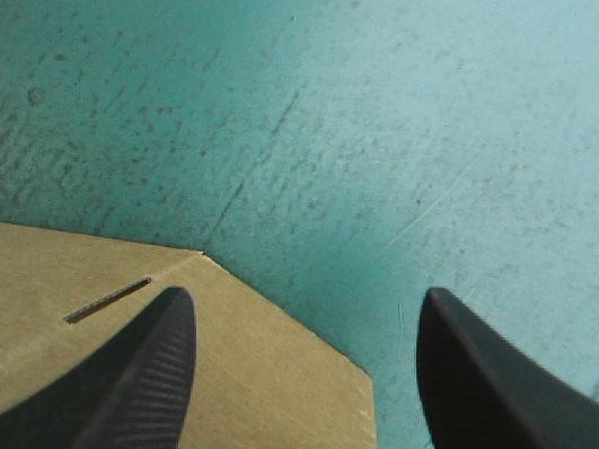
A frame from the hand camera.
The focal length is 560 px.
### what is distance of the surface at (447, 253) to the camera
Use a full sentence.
From the viewpoint of this photo, the surface at (447, 253) is 10.6 inches away.

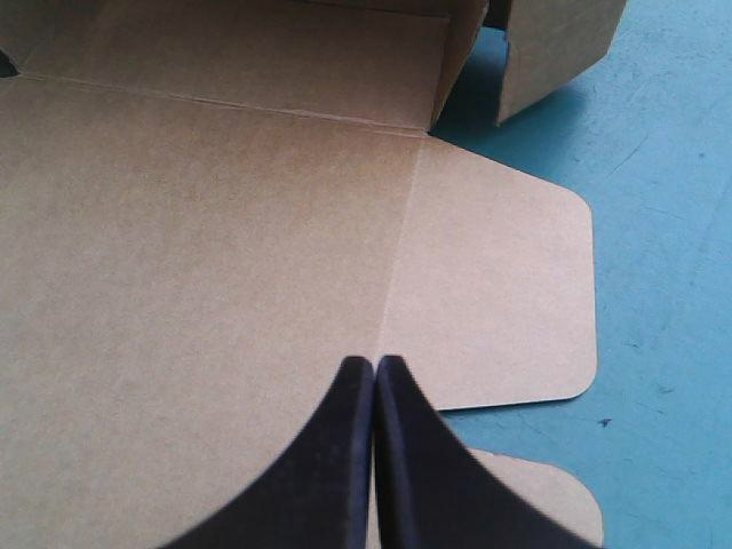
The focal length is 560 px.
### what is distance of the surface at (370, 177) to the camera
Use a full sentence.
From the viewpoint of this photo, the surface at (370, 177) is 12.8 inches away.

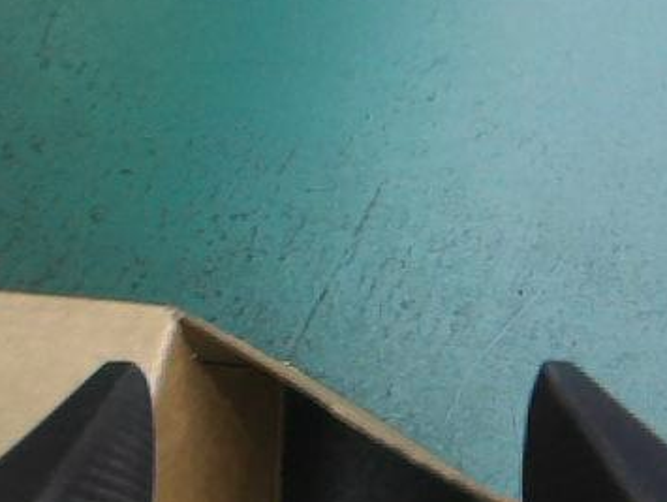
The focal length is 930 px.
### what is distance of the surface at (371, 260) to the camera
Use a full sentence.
From the viewpoint of this photo, the surface at (371, 260) is 16.9 inches away.

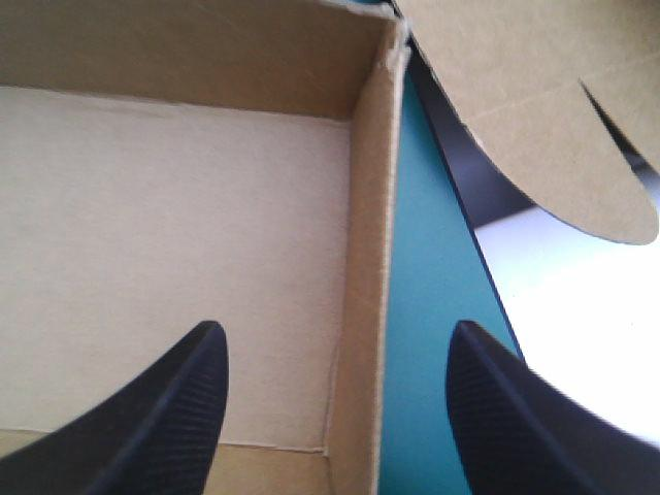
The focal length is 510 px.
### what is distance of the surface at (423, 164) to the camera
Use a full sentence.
From the viewpoint of this photo, the surface at (423, 164) is 11.0 inches away.

